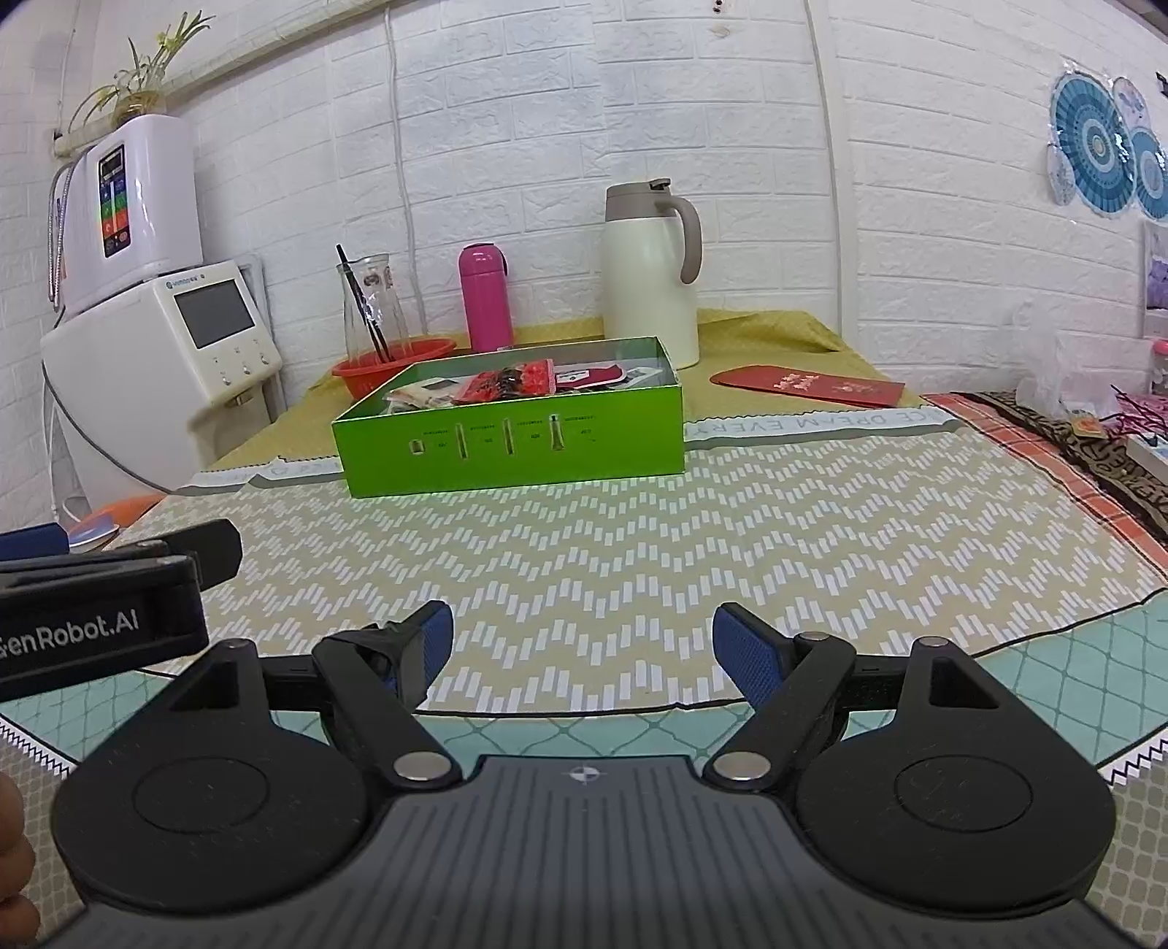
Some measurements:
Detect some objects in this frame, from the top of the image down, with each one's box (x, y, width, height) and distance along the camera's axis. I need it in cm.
white thermal jug: [602, 179, 100, 190], 65.6 cm
pink thermos bottle: [459, 243, 54, 110], 70.4 cm
glass pitcher: [337, 253, 78, 112], 70.3 cm
green box: [332, 337, 352, 160], 39.5 cm
red packet: [454, 359, 102, 45], 47.2 cm
red packet: [711, 365, 193, 42], 53.6 cm

